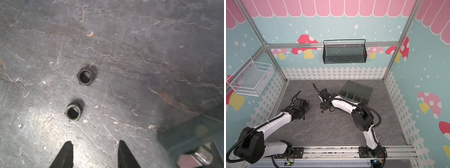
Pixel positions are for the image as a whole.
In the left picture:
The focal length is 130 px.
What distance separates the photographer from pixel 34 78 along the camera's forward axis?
167 millimetres

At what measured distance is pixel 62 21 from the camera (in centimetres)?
16.7

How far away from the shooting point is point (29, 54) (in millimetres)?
166

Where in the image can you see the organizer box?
[195, 130]

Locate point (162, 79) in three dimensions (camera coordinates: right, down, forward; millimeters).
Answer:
(65, -6, 176)

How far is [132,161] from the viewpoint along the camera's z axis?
0.076 m

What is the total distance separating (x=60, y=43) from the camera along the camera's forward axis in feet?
0.550

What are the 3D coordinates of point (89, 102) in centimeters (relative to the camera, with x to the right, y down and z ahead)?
(-3.1, 2.3, 17.2)

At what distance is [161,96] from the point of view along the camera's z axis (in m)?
0.176

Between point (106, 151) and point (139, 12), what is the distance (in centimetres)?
17.9

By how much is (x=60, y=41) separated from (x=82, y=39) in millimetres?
31

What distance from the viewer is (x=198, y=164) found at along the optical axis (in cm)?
16.3

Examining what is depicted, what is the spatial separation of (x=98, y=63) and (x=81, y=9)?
7.5cm

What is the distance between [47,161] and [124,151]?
0.144 m

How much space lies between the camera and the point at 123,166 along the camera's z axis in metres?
0.079
